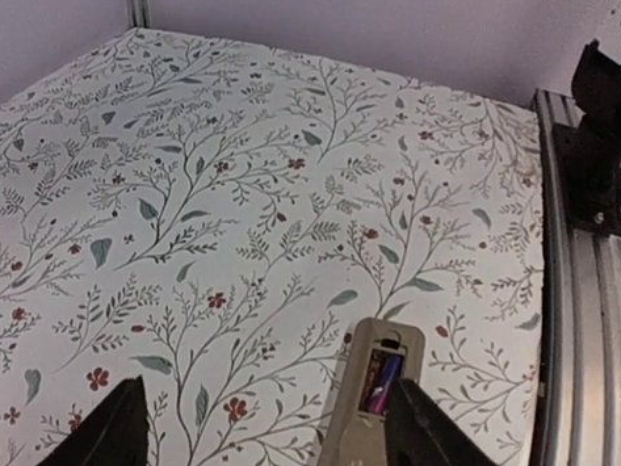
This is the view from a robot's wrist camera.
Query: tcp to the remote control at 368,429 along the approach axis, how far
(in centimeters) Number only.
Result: 7.6
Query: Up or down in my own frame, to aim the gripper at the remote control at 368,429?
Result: down
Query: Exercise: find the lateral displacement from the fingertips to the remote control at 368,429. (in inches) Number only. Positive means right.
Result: +2.3
